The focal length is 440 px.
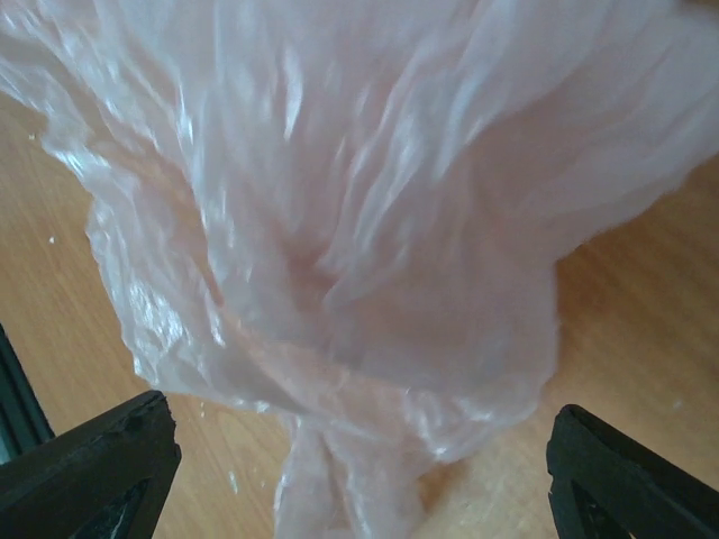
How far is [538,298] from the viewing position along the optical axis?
13.9 cm

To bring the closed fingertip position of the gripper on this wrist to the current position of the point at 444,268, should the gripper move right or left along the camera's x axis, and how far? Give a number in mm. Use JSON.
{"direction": "right", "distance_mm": 28}

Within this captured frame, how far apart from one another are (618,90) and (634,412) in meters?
0.094

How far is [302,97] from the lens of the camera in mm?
177

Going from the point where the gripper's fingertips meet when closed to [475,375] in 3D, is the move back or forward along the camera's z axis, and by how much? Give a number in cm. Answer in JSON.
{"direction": "forward", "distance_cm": 5.2}

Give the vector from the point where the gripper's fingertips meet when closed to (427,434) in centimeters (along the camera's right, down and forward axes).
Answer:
(2.3, 2.7, 6.2)

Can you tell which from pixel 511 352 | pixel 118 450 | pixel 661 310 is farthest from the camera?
pixel 511 352

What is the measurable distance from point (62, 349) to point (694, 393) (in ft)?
1.107

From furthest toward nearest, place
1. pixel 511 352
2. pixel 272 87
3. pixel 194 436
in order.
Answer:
pixel 194 436, pixel 272 87, pixel 511 352

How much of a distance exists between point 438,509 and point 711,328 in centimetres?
10.4

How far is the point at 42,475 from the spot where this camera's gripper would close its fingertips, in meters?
0.058

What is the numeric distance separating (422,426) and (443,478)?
1.9 cm

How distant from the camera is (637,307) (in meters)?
0.125

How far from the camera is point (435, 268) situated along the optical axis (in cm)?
15.3

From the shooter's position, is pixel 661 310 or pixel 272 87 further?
pixel 272 87

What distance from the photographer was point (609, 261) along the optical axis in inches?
5.08

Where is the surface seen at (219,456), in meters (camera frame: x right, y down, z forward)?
(-0.068, 0.092, 0.213)

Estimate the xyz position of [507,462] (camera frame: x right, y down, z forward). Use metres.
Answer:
(0.049, 0.064, 0.144)

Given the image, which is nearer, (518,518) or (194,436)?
(518,518)

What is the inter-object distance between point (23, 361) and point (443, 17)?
1.170 ft

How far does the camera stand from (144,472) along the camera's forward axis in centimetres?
8.3

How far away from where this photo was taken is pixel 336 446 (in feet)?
0.583

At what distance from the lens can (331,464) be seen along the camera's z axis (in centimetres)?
17.9

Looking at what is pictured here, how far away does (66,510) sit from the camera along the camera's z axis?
0.207 feet

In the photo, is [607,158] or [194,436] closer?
[607,158]

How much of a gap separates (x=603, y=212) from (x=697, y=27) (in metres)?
0.054

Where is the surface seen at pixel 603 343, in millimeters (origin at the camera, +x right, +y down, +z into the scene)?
(73, 23, 130)
